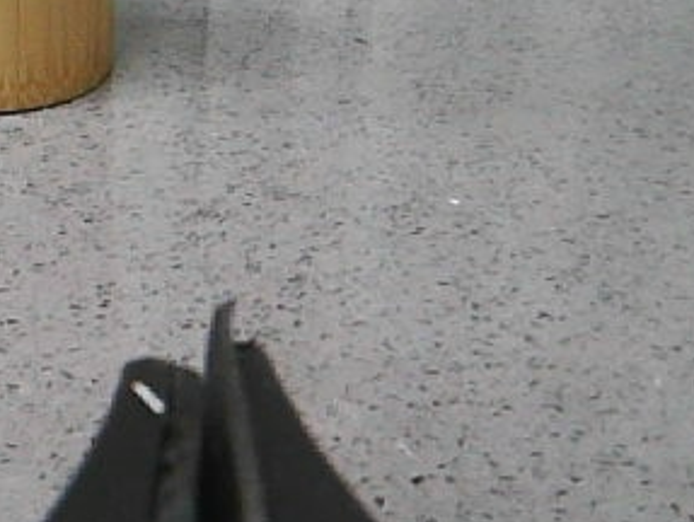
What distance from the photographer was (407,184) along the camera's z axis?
0.336 m

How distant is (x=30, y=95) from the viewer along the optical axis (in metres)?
0.347

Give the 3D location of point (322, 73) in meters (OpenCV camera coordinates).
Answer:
(-0.008, -0.062, 0.396)

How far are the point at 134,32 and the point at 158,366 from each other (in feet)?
1.050

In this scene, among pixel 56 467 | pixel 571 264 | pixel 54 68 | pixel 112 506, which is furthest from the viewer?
pixel 54 68

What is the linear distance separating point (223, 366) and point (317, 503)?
26mm

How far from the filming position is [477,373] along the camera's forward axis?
26.7cm

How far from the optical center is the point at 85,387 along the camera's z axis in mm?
247

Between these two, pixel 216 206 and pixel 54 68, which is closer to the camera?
pixel 216 206

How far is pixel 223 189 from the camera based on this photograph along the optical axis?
1.059ft

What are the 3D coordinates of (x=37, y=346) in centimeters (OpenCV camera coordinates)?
(-6.7, 1.9, 25.7)

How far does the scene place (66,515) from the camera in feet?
0.278

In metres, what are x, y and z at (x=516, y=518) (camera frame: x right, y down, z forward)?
(0.030, 0.046, 0.232)

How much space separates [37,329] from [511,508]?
106 mm

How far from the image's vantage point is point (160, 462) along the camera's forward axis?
0.302 ft

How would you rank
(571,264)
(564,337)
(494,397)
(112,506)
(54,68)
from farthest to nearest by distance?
(54,68)
(571,264)
(564,337)
(494,397)
(112,506)

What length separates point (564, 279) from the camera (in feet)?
0.994

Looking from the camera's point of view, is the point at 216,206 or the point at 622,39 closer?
the point at 216,206

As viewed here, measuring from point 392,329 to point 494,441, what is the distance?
3.8 centimetres

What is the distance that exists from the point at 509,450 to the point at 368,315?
0.161 feet

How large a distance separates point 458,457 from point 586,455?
0.084 ft

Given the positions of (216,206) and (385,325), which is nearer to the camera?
(385,325)

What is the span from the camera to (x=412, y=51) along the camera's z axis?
1.376 feet
